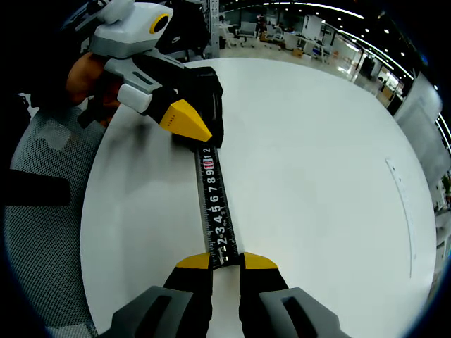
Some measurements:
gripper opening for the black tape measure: 0.9 inches.
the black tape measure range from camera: 4.6 inches.
